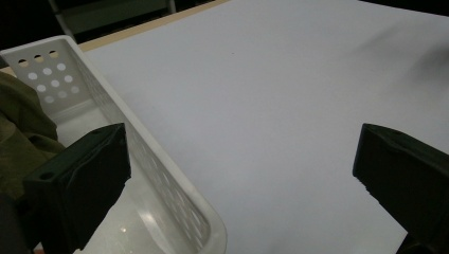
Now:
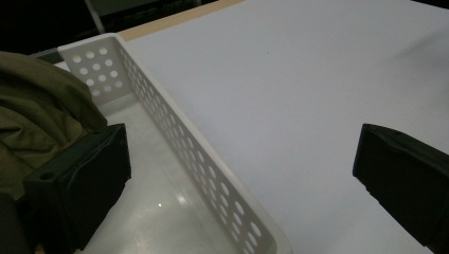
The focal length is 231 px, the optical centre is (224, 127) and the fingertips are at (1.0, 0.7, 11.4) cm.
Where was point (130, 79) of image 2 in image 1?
[87, 84]
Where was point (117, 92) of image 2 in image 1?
[73, 98]
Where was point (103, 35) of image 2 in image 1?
[51, 38]
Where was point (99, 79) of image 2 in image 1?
[51, 85]
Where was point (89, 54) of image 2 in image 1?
[38, 58]
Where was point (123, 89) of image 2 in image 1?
[80, 94]
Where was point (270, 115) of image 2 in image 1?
[236, 115]
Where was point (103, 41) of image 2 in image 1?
[52, 44]
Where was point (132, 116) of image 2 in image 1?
[90, 123]
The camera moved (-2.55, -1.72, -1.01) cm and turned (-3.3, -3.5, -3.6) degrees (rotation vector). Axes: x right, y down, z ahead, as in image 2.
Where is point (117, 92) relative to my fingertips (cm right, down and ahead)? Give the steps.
Match in image 1: (73, 98)
Lens distortion: small
With the camera's turn undone = (73, 98) rotated by (3.3, 3.5, 3.6) degrees = (93, 77)
Disparity in x = 93 - 117 = -24 px
Pixels from centre = 93 - 224 = -131 px
Depth = (focal length · move right - pixels from centre · move ahead) / disparity = (231 · (-2.55) - (-131) · (-1.01)) / (-24) = (-589.05 - 132.31) / (-24) = -721.36 / (-24) = 30.1 cm
Right of the camera ≈ -14.1 cm
Down from the camera ≈ -4.5 cm
Offset = (right, down, depth) - fingertips = (-14.1, -4.5, 30.1) - (1.0, 0.7, 11.4) = (-15.1, -5.2, 18.7) cm
Between the fingers? no
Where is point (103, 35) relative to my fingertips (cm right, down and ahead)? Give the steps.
Match in image 1: (51, 38)
Lens distortion: small
With the camera's turn undone = (51, 38) rotated by (3.3, 3.5, 3.6) degrees = (74, 16)
Disparity in x = 74 - 103 = -29 px
Pixels from centre = 74 - 224 = -150 px
Depth = (focal length · move right - pixels from centre · move ahead) / disparity = (231 · (-2.55) - (-150) · (-1.01)) / (-29) = (-589.05 - 151.5) / (-29) = -740.55 / (-29) = 25.5 cm
Right of the camera ≈ -13.5 cm
Down from the camera ≈ -10.3 cm
Offset = (right, down, depth) - fingertips = (-13.5, -10.3, 25.5) - (1.0, 0.7, 11.4) = (-14.5, -11.0, 14.1) cm
Between the fingers? no
